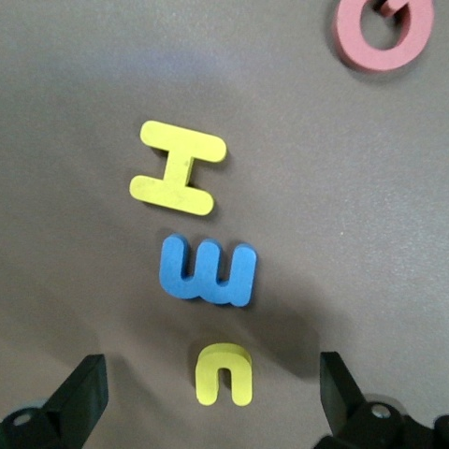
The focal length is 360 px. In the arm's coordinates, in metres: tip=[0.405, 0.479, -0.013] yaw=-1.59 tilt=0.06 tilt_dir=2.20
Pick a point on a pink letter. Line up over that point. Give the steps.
Pink letter: at (357, 53)
Where the gripper would land: (213, 357)
Gap right in the image ≈ 0.055 m
Gap up in the image ≈ 0.125 m
Image right, in the arm's axes = (cos(yaw), sin(yaw)) = (cos(-1.59), sin(-1.59)) = (-0.019, -1.000)
Image up, in the arm's axes = (-sin(yaw), cos(yaw)) = (1.000, -0.019)
Move = gap right × image right + gap up × image up = 0.055 × (-0.019, -1.000) + 0.125 × (1.000, -0.019) = (0.124, -0.057) m
Goal = tip + move = (0.405, 0.479) + (0.124, -0.057) = (0.529, 0.422) m
Distance to move = √(0.124² + (-0.057)²) = 0.136 m
Lined up already (within 0.02 m)? 0.136 ≥ 0.02, so no
